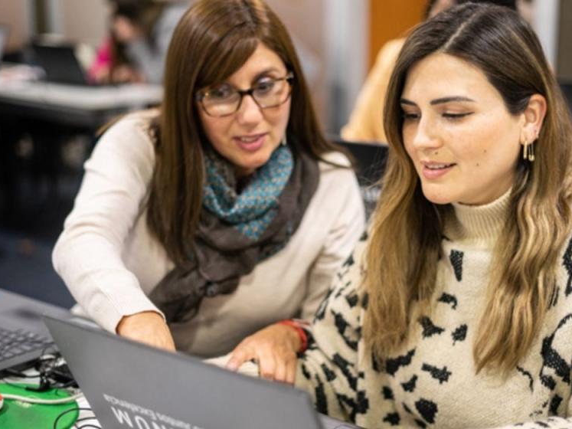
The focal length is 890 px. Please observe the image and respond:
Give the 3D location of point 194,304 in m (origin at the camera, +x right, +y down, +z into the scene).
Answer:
(-0.18, 0.18, 1.75)

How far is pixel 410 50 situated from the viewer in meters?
1.31

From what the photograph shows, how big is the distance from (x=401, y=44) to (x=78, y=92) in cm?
377

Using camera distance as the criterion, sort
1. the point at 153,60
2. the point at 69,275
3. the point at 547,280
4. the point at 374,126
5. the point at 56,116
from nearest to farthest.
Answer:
1. the point at 547,280
2. the point at 69,275
3. the point at 374,126
4. the point at 56,116
5. the point at 153,60

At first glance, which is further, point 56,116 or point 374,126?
point 56,116

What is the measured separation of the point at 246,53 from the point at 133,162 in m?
0.31

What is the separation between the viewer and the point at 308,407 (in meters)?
0.81

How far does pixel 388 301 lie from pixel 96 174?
0.64 meters

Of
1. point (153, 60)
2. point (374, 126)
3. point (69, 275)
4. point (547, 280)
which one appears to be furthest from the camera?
point (153, 60)

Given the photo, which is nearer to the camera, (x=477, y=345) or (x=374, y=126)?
(x=477, y=345)

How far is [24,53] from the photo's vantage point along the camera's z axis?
7.06 meters

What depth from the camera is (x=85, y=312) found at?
5.55ft

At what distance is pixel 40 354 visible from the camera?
157cm

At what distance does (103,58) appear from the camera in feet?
20.3

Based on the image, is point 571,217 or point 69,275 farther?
point 69,275

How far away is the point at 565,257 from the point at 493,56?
303 mm

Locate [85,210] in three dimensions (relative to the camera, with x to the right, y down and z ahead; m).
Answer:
(-0.36, -0.01, 1.63)

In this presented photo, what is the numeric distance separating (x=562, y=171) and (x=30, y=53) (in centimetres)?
614

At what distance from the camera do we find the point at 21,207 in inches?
217

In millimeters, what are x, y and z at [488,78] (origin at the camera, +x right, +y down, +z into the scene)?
(284, -191, 1243)

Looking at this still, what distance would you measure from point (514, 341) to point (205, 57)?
75 centimetres

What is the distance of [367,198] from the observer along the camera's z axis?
7.10ft

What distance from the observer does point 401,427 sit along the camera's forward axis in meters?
1.46
